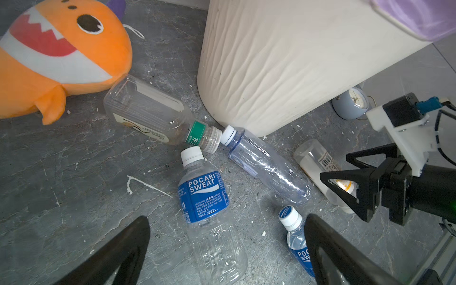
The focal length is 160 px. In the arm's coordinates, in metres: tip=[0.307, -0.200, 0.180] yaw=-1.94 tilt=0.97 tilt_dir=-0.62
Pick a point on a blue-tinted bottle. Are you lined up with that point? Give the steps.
Blue-tinted bottle: at (266, 165)
Where the gripper would land, going straight down: (193, 223)
Offset right in the image ≈ 0.112 m
Offset up in the image ≈ 0.078 m
Image right, in the arm's axes = (cos(yaw), sin(yaw)) = (cos(-1.94), sin(-1.94)) = (-0.361, -0.933)
Image up, in the arm's axes = (-sin(yaw), cos(yaw)) = (0.933, -0.361)
Move = offset right × image right + offset up × image up = 0.112 × (-0.361, -0.933) + 0.078 × (0.933, -0.361) = (0.032, -0.133) m
Target = tip + move = (0.307, -0.200) + (0.032, -0.133) = (0.339, -0.333) m
Length of the move = √(0.032² + (-0.133)²) = 0.137 m
Lined up (within 0.02 m)? 0.137 ≥ 0.02, so no
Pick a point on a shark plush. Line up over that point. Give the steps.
Shark plush: at (56, 54)
Where the gripper would land, going straight down: (193, 223)
Offset right in the image ≈ -0.171 m
Offset up in the image ≈ 0.157 m
Image right, in the arm's axes = (cos(yaw), sin(yaw)) = (cos(-1.94), sin(-1.94)) = (-0.361, -0.933)
Image up, in the arm's axes = (-sin(yaw), cos(yaw)) = (0.933, -0.361)
Move = offset right × image right + offset up × image up = -0.171 × (-0.361, -0.933) + 0.157 × (0.933, -0.361) = (0.208, 0.103) m
Target = tip + move = (0.307, -0.200) + (0.208, 0.103) = (0.515, -0.097) m
Length of the move = √(0.208² + 0.103²) = 0.232 m
Lined up before moving (within 0.02 m)? 0.232 ≥ 0.02, so no
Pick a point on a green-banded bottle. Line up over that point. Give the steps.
Green-banded bottle: at (152, 111)
Where the gripper would land, going straight down: (193, 223)
Offset right in the image ≈ -0.070 m
Offset up in the image ≈ 0.131 m
Image right, in the arm's axes = (cos(yaw), sin(yaw)) = (cos(-1.94), sin(-1.94)) = (-0.361, -0.933)
Image up, in the arm's axes = (-sin(yaw), cos(yaw)) = (0.933, -0.361)
Move = offset right × image right + offset up × image up = -0.070 × (-0.361, -0.933) + 0.131 × (0.933, -0.361) = (0.147, 0.018) m
Target = tip + move = (0.307, -0.200) + (0.147, 0.018) = (0.454, -0.182) m
Length of the move = √(0.147² + 0.018²) = 0.148 m
Lined up before moving (within 0.02 m)? 0.148 ≥ 0.02, so no
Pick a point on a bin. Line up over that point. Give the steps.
Bin: at (284, 62)
Where the gripper would land, going straight down: (193, 223)
Offset right in the image ≈ 0.056 m
Offset up in the image ≈ 0.135 m
Image right, in the arm's axes = (cos(yaw), sin(yaw)) = (cos(-1.94), sin(-1.94)) = (-0.361, -0.933)
Image up, in the arm's axes = (-sin(yaw), cos(yaw)) = (0.933, -0.361)
Move = offset right × image right + offset up × image up = 0.056 × (-0.361, -0.933) + 0.135 × (0.933, -0.361) = (0.106, -0.101) m
Target = tip + move = (0.307, -0.200) + (0.106, -0.101) = (0.413, -0.301) m
Length of the move = √(0.106² + (-0.101)²) = 0.146 m
Lined up before moving (within 0.02 m)? 0.146 ≥ 0.02, so no
